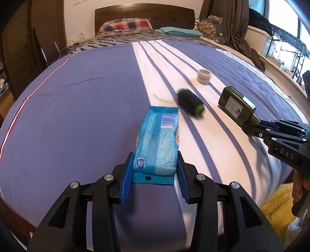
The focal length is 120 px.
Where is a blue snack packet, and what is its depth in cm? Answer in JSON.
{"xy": [158, 139], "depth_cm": 11.6}
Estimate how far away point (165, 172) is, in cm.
10.0
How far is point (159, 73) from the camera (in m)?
0.277
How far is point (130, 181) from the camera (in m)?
0.091
